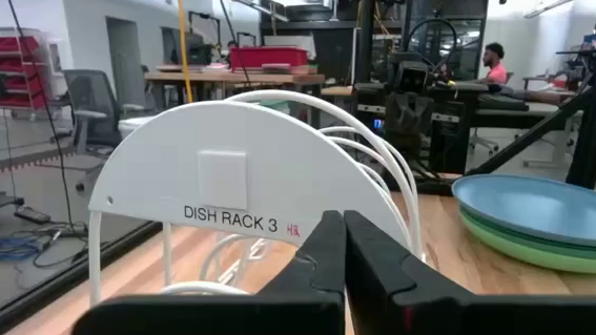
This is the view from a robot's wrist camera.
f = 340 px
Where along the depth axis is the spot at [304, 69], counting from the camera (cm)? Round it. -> 220cm
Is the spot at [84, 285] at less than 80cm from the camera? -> Yep
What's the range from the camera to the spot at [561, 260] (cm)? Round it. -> 44cm
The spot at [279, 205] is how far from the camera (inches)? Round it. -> 6in
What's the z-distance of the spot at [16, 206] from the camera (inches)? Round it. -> 88in
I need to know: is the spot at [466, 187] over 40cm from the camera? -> Yep
